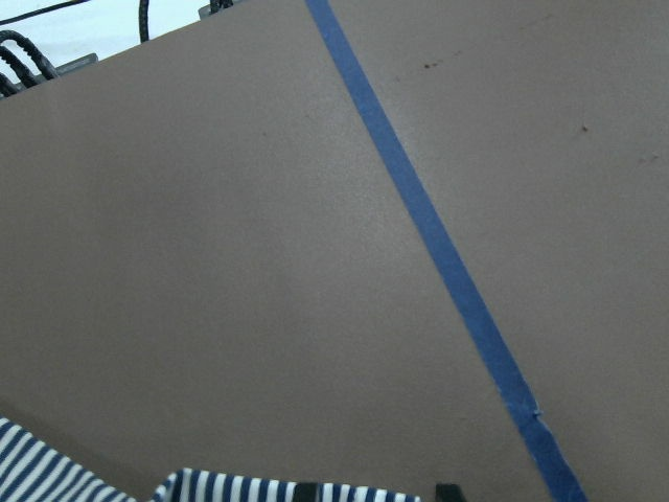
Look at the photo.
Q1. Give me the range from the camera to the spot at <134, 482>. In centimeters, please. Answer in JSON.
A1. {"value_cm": 17.4}

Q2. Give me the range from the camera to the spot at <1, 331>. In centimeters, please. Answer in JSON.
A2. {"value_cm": 19.9}

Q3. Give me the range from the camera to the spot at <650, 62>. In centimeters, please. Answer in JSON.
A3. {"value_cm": 21.0}

